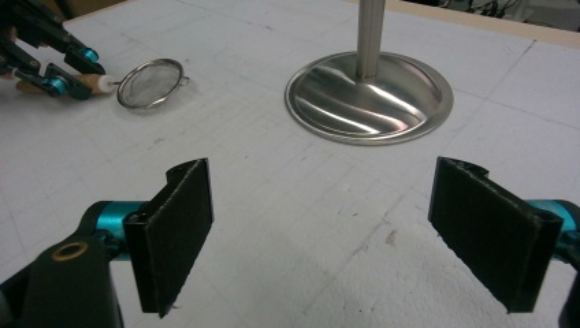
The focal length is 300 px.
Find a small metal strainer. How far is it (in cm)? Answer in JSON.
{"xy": [148, 85], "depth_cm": 32.1}
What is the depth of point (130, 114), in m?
0.289
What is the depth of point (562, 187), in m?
0.182
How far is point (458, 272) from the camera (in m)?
0.154
